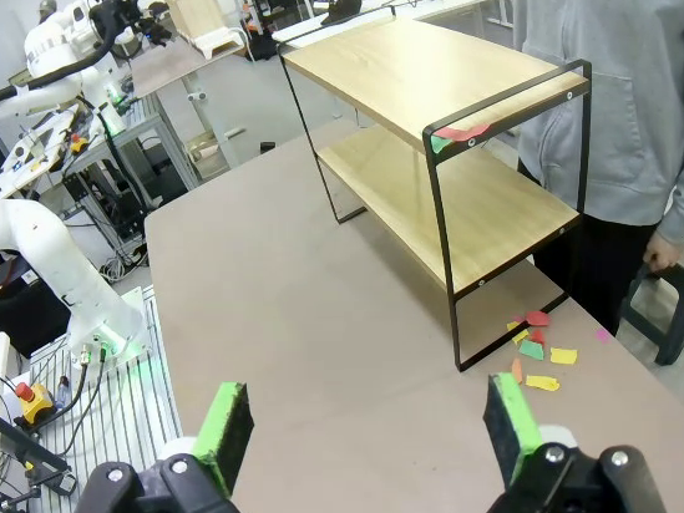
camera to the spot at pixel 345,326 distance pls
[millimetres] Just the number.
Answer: 686
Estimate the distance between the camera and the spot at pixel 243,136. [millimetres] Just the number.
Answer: 3213
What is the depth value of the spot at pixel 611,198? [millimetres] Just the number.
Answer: 615
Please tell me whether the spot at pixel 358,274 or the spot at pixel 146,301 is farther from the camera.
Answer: spot at pixel 146,301
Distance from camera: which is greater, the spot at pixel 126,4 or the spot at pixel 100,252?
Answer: spot at pixel 100,252
